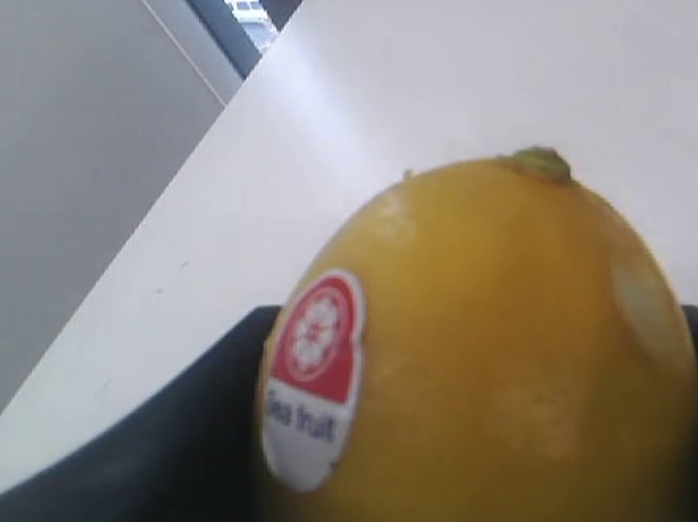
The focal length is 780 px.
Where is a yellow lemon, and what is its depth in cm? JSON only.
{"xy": [477, 399], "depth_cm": 7.9}
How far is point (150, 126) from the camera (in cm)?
94.6
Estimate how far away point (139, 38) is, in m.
0.923
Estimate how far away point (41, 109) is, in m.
0.846
